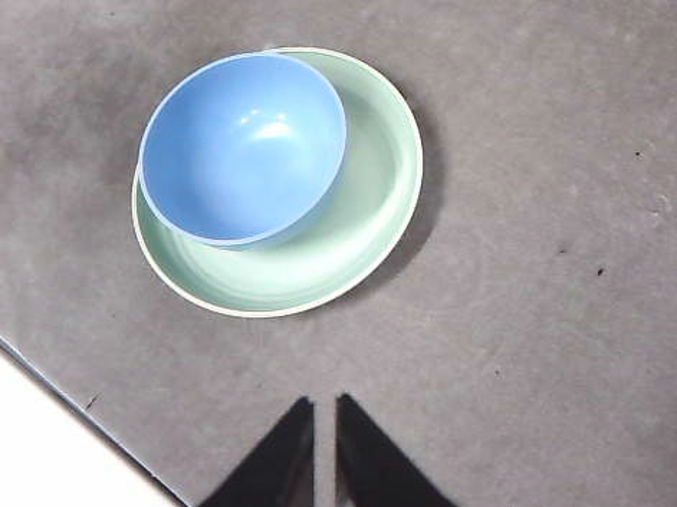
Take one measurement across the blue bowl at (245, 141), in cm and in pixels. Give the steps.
Real span ≈ 13.4 cm
Edge pixels: (201, 242), (284, 57)
Span in pixels = √((284 − 201)² + (242 − 57)²) = 203 px
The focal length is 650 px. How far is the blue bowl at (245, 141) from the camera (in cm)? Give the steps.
Distance from the camera = focal length × real span ÷ span in pixels = 650 × 13.4 ÷ 203 = 42.9 cm
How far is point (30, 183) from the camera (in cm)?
50.9
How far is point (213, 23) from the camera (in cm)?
52.8
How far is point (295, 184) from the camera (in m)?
0.444
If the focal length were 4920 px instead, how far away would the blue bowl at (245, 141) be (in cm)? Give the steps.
Distance from the camera = focal length × real span ÷ span in pixels = 4920 × 13.4 ÷ 203 = 324.8 cm
